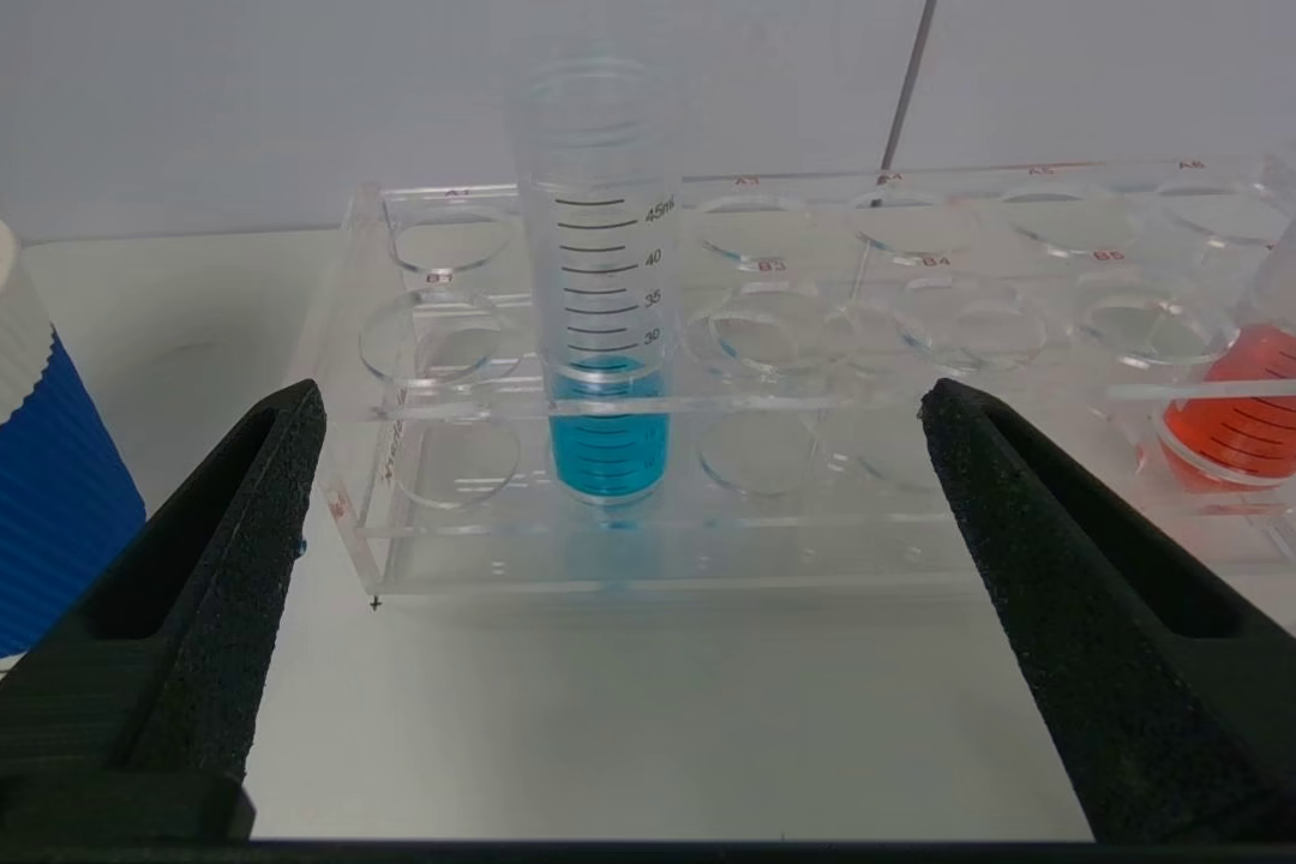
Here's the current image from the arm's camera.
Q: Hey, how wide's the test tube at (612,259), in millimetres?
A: About 26mm.
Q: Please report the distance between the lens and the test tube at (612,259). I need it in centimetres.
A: About 13cm.
